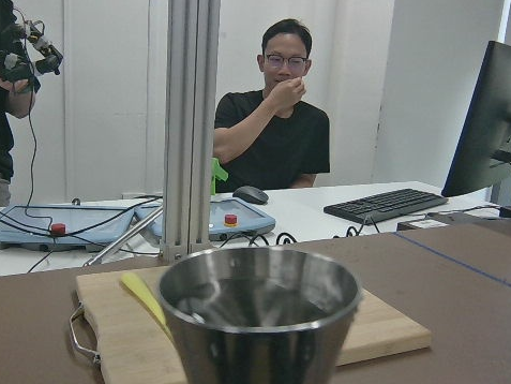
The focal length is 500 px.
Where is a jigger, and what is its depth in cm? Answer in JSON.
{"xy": [258, 346], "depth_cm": 9.7}
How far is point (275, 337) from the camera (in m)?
0.095
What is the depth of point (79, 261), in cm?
94.0
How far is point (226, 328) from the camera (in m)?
0.097
